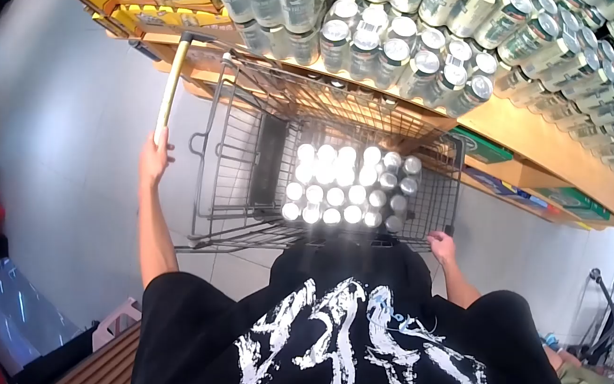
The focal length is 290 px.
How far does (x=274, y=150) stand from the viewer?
853 millimetres

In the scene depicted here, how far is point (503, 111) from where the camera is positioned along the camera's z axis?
0.64m

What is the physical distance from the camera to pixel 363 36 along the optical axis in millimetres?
520

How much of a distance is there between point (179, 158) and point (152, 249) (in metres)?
1.39

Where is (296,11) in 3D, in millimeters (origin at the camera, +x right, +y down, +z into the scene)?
(-29, -323, 444)

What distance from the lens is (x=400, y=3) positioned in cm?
48.7

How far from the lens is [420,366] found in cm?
25.0

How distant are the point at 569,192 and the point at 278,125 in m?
1.08

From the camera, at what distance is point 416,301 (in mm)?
465

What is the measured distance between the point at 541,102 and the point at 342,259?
66.8 cm

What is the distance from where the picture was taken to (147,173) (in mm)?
505

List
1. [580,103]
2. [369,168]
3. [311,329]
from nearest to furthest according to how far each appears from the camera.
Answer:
[311,329] < [580,103] < [369,168]

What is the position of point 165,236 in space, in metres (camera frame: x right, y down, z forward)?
(-0.247, 0.072, 0.452)

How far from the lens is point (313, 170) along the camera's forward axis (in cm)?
89.4

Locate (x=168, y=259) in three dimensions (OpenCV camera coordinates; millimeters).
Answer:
(-231, 106, 428)

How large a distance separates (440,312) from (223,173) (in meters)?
1.15

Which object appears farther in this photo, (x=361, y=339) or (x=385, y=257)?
(x=385, y=257)

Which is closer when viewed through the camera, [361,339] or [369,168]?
[361,339]

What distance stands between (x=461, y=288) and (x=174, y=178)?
1682 millimetres

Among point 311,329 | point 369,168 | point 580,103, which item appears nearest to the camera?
point 311,329

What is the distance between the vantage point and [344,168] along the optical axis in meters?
0.88

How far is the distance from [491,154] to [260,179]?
2.642 feet

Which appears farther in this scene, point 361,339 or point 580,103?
point 580,103
